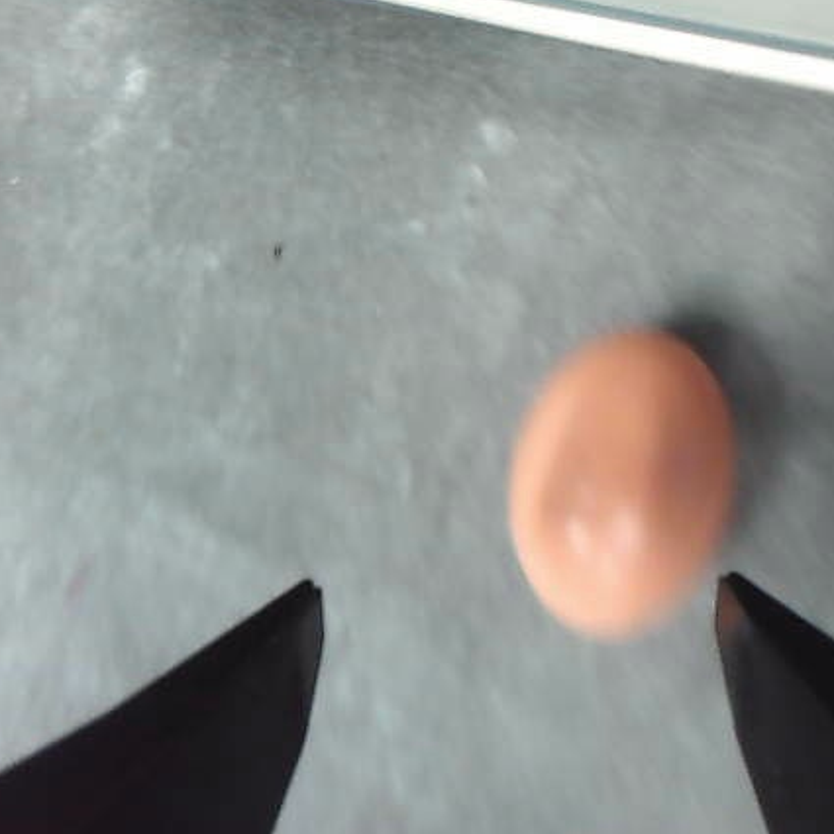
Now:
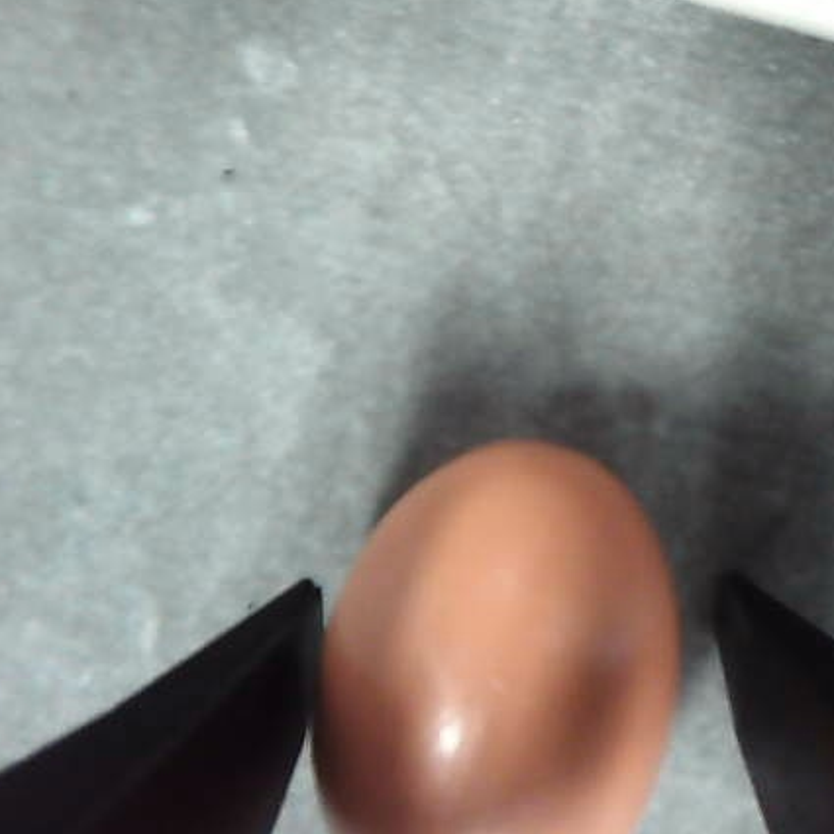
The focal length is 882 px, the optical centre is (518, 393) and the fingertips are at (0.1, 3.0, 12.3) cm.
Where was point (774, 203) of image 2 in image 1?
[805, 199]
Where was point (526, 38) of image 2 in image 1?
[656, 110]
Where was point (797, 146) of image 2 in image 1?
[823, 165]
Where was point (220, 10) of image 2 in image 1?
[470, 103]
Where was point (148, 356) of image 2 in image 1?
[416, 310]
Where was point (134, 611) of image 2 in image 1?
[397, 468]
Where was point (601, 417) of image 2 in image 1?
[694, 335]
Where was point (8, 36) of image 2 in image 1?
[347, 124]
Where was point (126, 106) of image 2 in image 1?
[412, 162]
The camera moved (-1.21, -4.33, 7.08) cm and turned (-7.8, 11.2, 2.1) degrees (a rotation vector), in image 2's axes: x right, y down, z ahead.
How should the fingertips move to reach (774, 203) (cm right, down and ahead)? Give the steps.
In image 1: (805, 199)
Lens distortion: small
Corrected for the turn = (805, 199) rotated by (7.8, -11.2, -2.1) degrees = (622, 72)
Parallax in x = 622 − 774 = -152 px
Pixels from centre = 622 − 518 = 104 px
Depth = (focal length × move right − pixels from centre × move ahead) ÷ parallax = (882 × (-1.21) − 104 × 7.08) ÷ (-152) = (-1067.22 − 736.32) ÷ (-152) = -1803.54 ÷ (-152) = 11.9 cm
Right of the camera = (x − centre x) × depth ÷ focal length = (774 − 518) × 11.9 ÷ 882 = 3.5 cm
Down from the camera = (y − centre y) × depth ÷ focal length = (203 − 393) × 11.9 ÷ 882 = -2.6 cm
From the fingertips = (right, down, depth) − fingertips = (3.5, -2.6, 11.9) − (0.1, 3.0, 12.3) = (3.4, -5.6, -0.4) cm
Between the fingers? no
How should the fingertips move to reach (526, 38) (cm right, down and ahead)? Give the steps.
In image 1: (656, 110)
Lens distortion: small
Corrected for the turn = (656, 110) rotated by (7.8, -11.2, -2.1) degrees = (472, -28)
Parallax in y = -28 − 38 = -66 px
Pixels from centre = -28 − 393 = -421 px
Depth = (focal length × move down − pixels from centre × move ahead) ÷ parallax = (882 × (-4.33) − (-421) × 7.08) ÷ (-66) = (-3819.06 − (-2980.68)) ÷ (-66) = -838.38 ÷ (-66) = 12.7 cm
Right of the camera = (x − centre x) × depth ÷ focal length = (526 − 518) × 12.7 ÷ 882 = 0.1 cm
Down from the camera = (y − centre y) × depth ÷ focal length = (38 − 393) × 12.7 ÷ 882 = -5.1 cm
From the fingertips = (right, down, depth) − fingertips = (0.1, -5.1, 12.7) − (0.1, 3.0, 12.3) = (0.0, -8.1, 0.4) cm
Between the fingers? no
